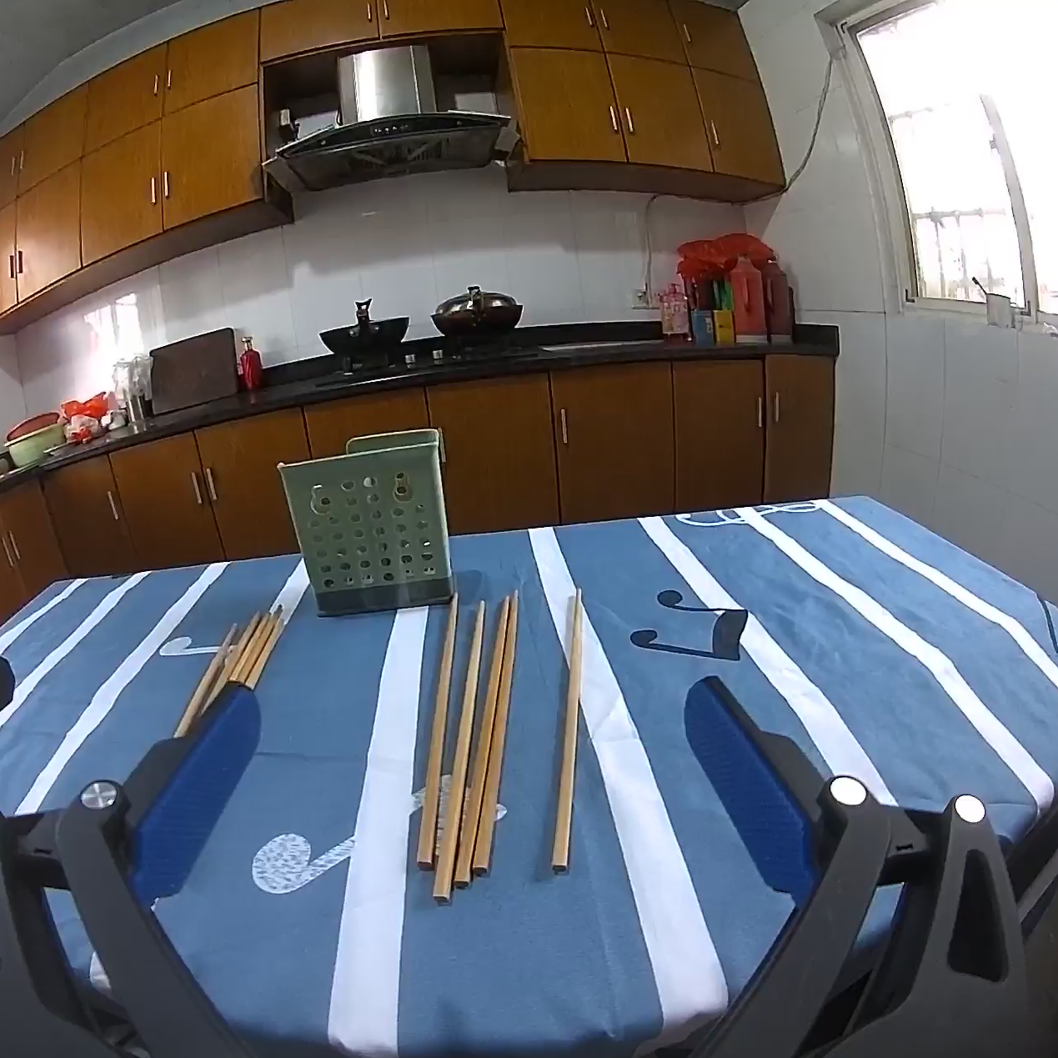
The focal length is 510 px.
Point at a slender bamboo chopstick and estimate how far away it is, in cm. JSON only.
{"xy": [442, 890], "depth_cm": 19.1}
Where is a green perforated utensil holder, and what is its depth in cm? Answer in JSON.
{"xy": [368, 509], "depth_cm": 41.6}
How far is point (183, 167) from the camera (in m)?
1.251
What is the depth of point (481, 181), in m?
1.725
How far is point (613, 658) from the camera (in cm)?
35.1
